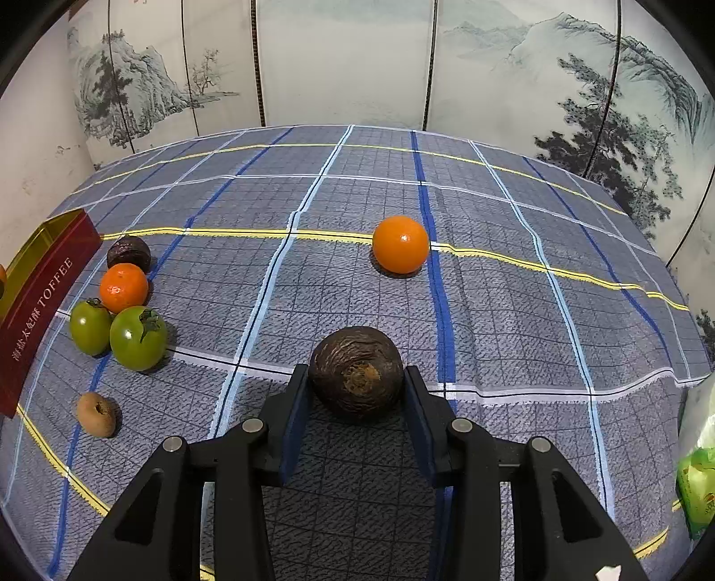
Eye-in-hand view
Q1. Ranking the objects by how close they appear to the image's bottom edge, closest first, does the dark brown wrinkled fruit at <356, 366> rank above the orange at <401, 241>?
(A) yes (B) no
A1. A

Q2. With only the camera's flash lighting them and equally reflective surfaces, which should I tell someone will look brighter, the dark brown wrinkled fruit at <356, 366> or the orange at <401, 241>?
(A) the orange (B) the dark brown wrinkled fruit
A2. B

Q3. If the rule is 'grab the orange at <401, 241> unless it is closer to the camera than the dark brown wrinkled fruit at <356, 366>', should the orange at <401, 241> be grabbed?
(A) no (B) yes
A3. B

